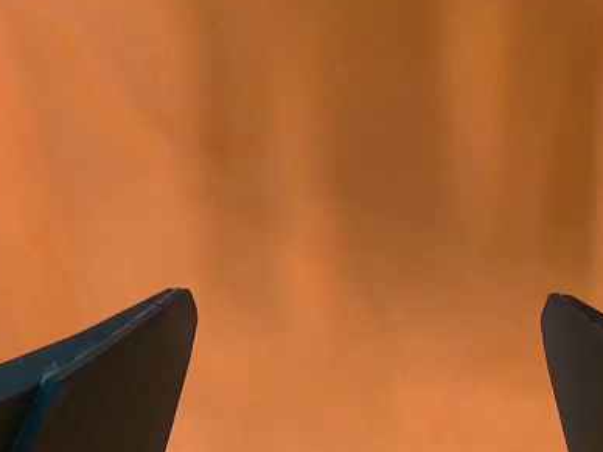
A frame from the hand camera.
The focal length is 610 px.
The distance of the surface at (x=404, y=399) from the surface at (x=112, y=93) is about 123 millimeters.
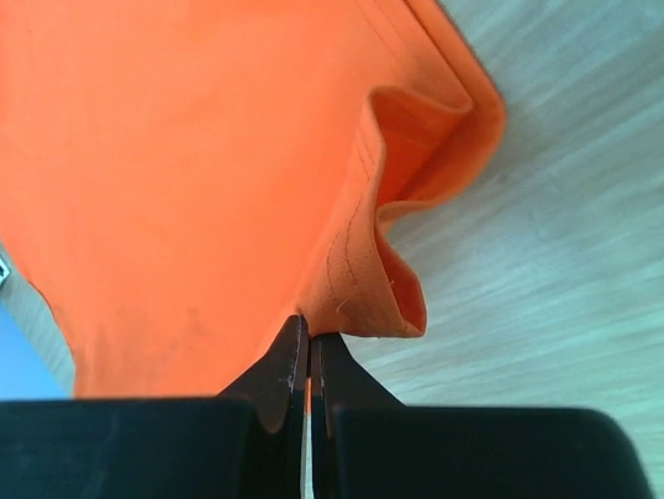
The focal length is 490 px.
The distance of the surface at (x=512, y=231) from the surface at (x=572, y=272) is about 25 millimeters.
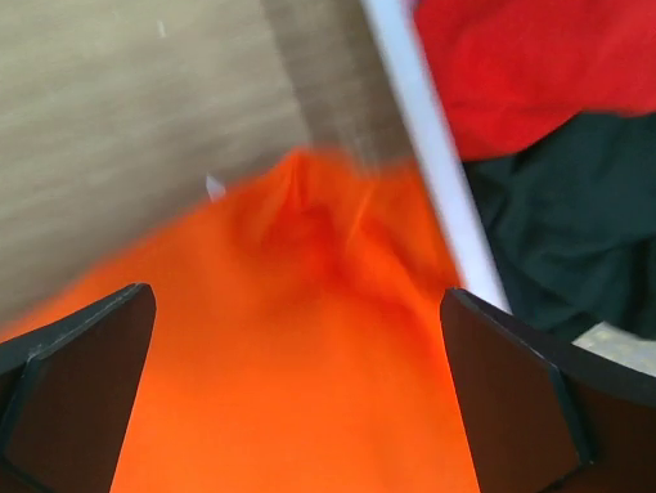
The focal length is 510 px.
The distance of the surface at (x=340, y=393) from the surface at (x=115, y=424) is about 184 millimeters.
